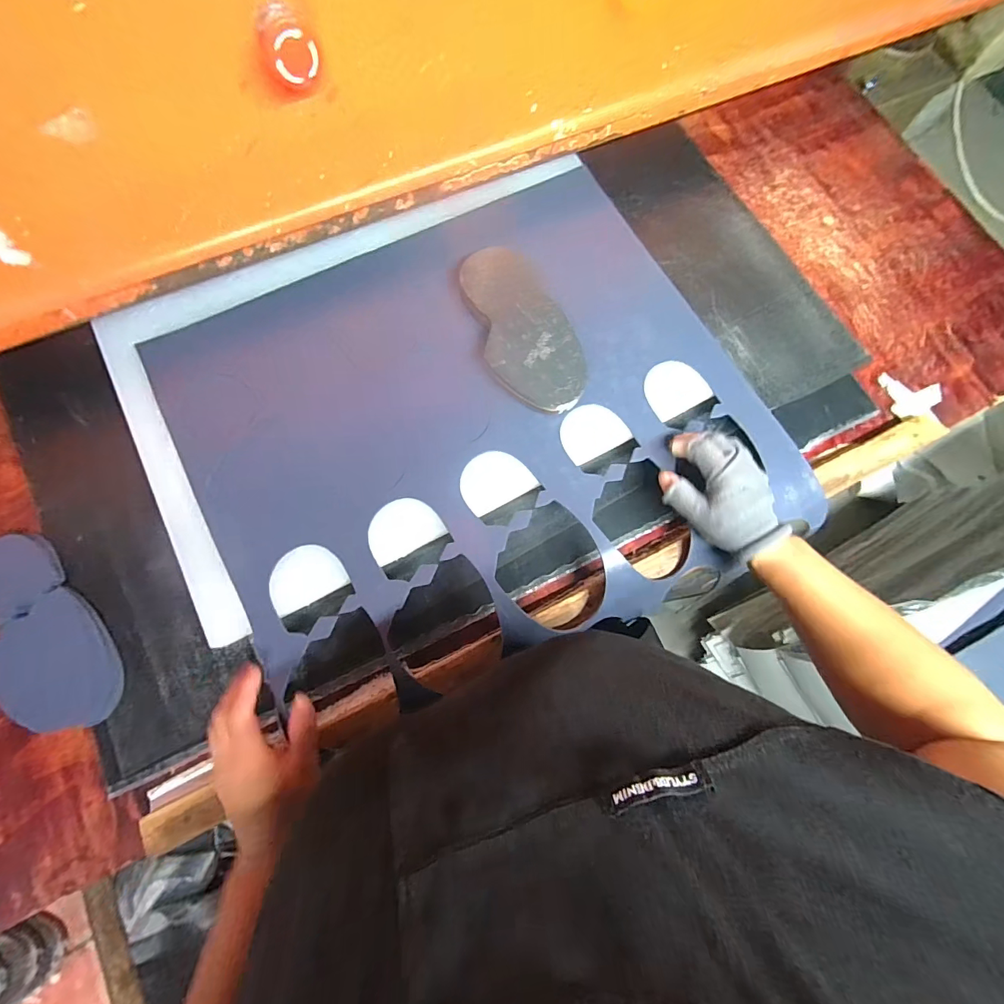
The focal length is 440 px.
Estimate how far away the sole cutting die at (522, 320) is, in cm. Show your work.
Opposite edges: (476, 251), (565, 412)
Physical span ~ 19.7 cm
Span in pixels = sqrt((565 - 476)**2 + (412 - 251)**2) = 184 px
Distance = focal length * physical span / span in pixels = 440 * 19.7 / 184 = 47.1 cm
